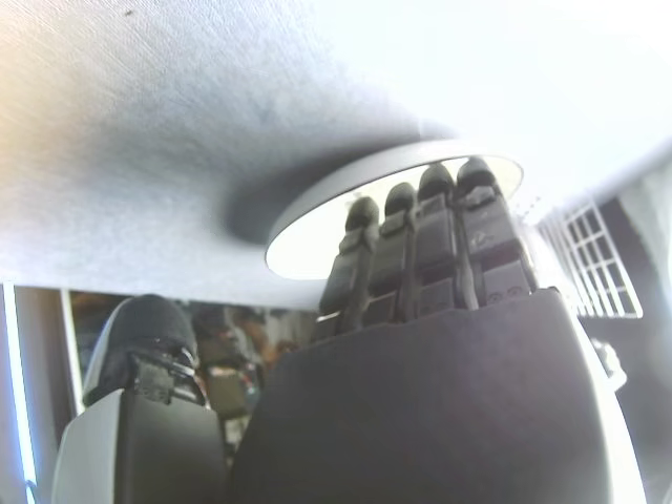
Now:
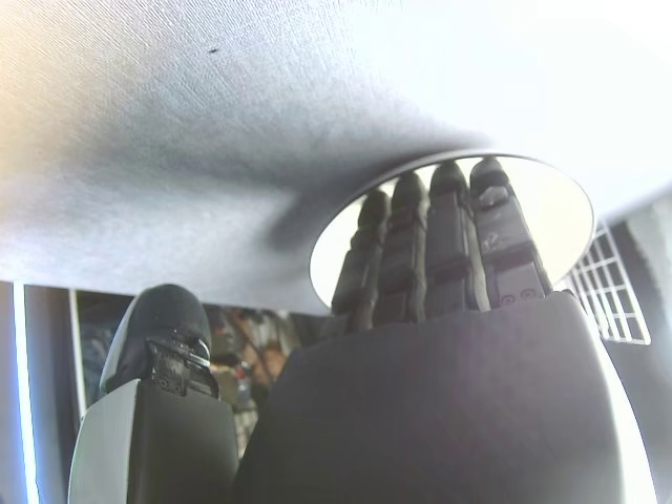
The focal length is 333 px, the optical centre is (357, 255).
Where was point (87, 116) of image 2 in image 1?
[14, 91]
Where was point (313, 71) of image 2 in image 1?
[241, 33]
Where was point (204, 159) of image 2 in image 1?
[149, 137]
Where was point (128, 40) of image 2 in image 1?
out of view
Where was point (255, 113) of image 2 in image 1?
[191, 83]
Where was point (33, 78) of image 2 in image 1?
out of view
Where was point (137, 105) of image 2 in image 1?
[63, 78]
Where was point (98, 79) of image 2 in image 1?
out of view
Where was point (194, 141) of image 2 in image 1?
[134, 117]
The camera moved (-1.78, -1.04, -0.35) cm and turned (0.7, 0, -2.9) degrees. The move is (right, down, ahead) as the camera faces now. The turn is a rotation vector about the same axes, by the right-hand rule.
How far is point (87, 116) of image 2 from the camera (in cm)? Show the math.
Same point in image 1: (14, 91)
Lens distortion: too large to triangulate
Depth: about 9.6 cm
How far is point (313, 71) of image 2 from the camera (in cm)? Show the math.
Same point in image 1: (241, 33)
Lens distortion: too large to triangulate
Depth: about 10.0 cm
